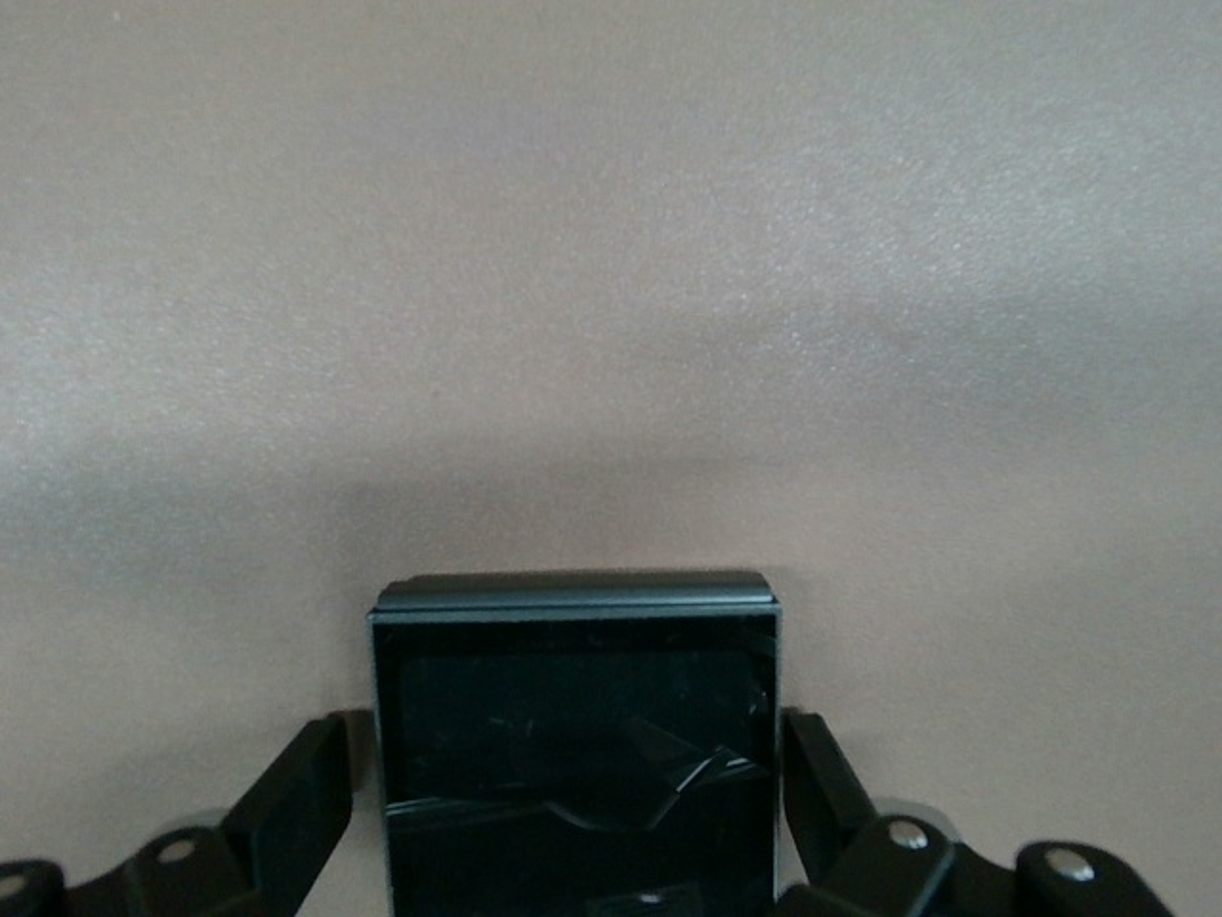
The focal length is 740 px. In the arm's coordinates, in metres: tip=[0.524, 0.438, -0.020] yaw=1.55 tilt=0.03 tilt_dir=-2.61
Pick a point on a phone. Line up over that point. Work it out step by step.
Phone: at (579, 736)
Where the gripper would land: (567, 730)
Offset right in the picture ≈ 0.005 m
Offset up in the picture ≈ 0.013 m
Picture right, in the arm's axes = (cos(yaw), sin(yaw)) = (cos(1.55), sin(1.55)) = (0.021, 1.000)
Picture up, in the arm's axes = (-sin(yaw), cos(yaw)) = (-1.000, 0.021)
Move = offset right × picture right + offset up × picture up = 0.005 × (0.021, 1.000) + 0.013 × (-1.000, 0.021) = (-0.013, 0.005) m
Goal = tip + move = (0.524, 0.438) + (-0.013, 0.005) = (0.511, 0.443) m
Distance to move = √((-0.013)² + 0.005²) = 0.014 m
Lined up before moving (within 0.02 m)? 0.014 < 0.02, so yes
